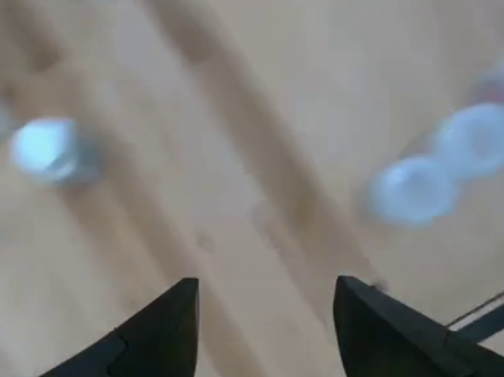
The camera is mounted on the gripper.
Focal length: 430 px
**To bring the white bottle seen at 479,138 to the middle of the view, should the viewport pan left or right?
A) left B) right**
B

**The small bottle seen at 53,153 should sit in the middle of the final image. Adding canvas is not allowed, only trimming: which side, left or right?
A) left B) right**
B

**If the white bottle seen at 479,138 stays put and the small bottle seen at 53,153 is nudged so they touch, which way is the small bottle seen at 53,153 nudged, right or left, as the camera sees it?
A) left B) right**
B

